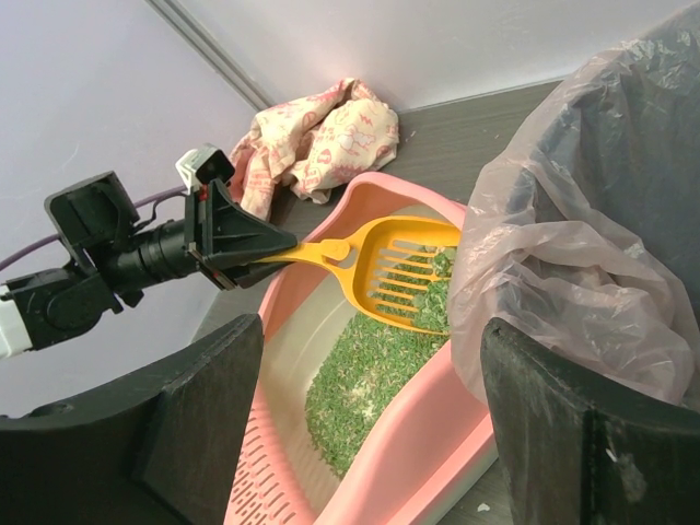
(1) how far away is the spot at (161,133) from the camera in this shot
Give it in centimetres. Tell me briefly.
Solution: The scene depth at the spot at (161,133) is 86.6 centimeters.
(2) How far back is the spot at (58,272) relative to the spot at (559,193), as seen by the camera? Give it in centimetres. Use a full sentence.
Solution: The distance from the camera to the spot at (58,272) exceeds that to the spot at (559,193) by 29.0 centimeters.
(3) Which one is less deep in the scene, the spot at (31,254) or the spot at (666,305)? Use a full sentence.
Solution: Weighing the spot at (31,254) against the spot at (666,305) for camera distance, the nearer is the spot at (666,305).
